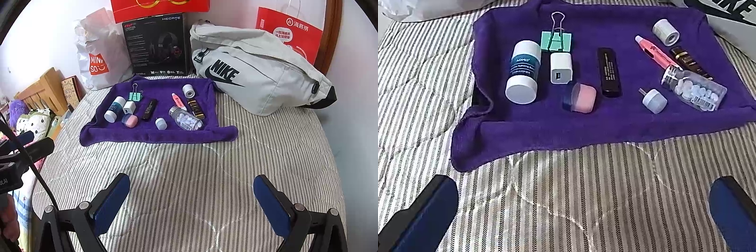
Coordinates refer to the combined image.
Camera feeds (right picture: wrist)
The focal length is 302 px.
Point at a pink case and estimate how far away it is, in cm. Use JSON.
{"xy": [581, 97], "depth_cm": 34.2}
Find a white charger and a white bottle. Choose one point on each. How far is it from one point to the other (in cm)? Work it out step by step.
White charger: at (561, 68), depth ~ 35.8 cm
White bottle: at (523, 70), depth ~ 34.0 cm
Gap in the image plane ~ 4.3 cm
Depth gap = 35.8 - 34.0 = 1.8 cm
Total distance = sqrt(gap in the image plane**2 + depth gap**2) = sqrt(4.3**2 + 1.8**2) = 4.7 cm
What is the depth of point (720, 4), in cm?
42.7
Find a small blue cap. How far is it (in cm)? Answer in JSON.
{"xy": [654, 100], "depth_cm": 34.5}
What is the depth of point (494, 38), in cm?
40.1
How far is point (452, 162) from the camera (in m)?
0.275
